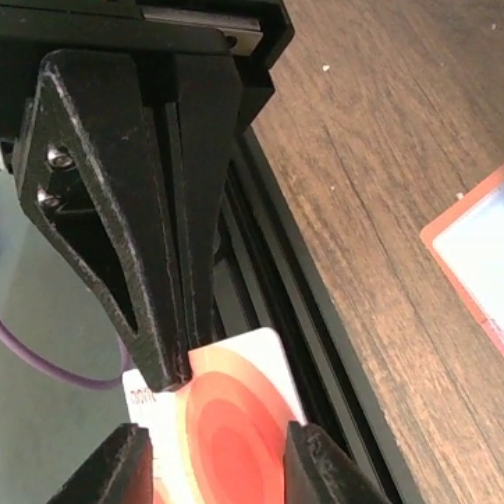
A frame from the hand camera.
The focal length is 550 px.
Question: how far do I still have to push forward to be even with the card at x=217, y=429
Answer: 2.0 centimeters

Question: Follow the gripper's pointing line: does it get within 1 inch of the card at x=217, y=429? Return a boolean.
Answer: true

